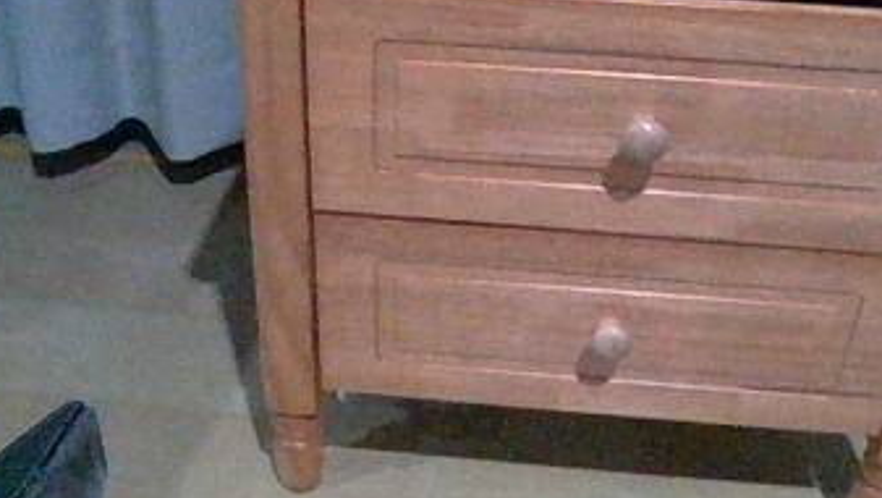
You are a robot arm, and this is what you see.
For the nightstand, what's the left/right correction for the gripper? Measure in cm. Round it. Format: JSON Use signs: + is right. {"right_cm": 11}
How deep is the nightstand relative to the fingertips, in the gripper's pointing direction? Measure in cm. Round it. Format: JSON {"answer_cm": 42}
